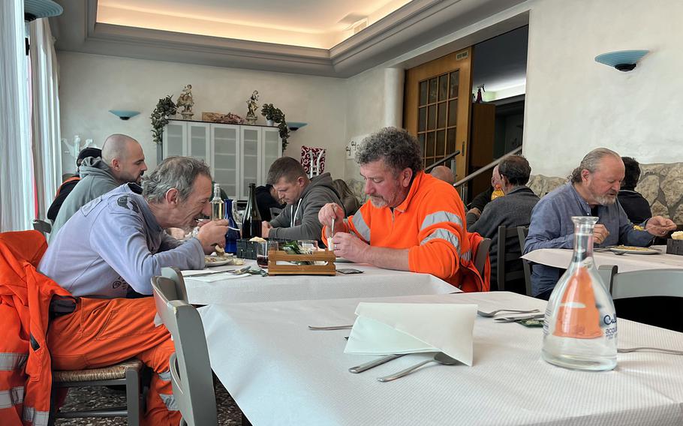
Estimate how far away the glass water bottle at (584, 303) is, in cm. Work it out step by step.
Edge pixels: (580, 216), (579, 370)
Real size ~ 23.7 cm
Size in pixels = sqrt((580 - 579)**2 + (370 - 216)**2) = 154 px
Focal length ~ 560 px
Depth = focal length * real size / size in pixels = 560 * 23.7 / 154 = 86.2 cm
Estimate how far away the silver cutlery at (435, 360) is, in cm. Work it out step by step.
Edge pixels: (377, 379), (457, 360)
Real size ~ 13.1 cm
Size in pixels = sqrt((457 - 377)**2 + (379 - 360)**2) = 82 px
Depth = focal length * real size / size in pixels = 560 * 13.1 / 82 = 89.5 cm
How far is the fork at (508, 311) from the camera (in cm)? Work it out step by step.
Edge pixels: (477, 314), (539, 311)
Real size ~ 14.0 cm
Size in pixels = sqrt((539 - 477)**2 + (314 - 311)**2) = 62 px
Depth = focal length * real size / size in pixels = 560 * 14.0 / 62 = 126.5 cm
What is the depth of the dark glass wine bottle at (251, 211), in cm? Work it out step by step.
Edge pixels: (251, 183), (251, 238)
Real size ~ 31.7 cm
Size in pixels = 238 - 183 = 55 px
Depth = focal length * real size / size in pixels = 560 * 31.7 / 55 = 322.8 cm
